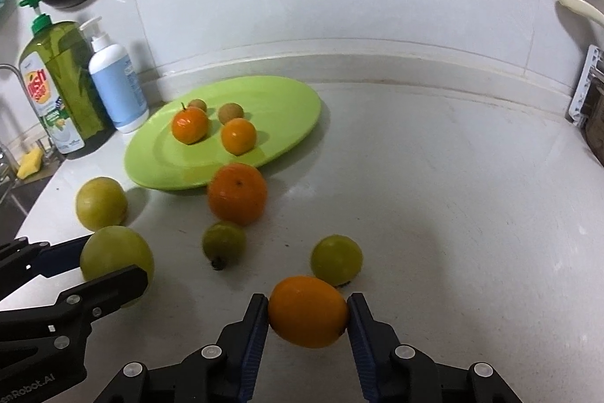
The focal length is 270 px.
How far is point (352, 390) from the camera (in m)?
0.121
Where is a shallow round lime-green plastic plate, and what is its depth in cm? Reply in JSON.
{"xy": [282, 108], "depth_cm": 27.6}
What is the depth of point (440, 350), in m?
0.128
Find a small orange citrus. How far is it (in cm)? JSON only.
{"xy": [238, 134], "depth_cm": 21.6}
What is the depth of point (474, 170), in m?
0.214
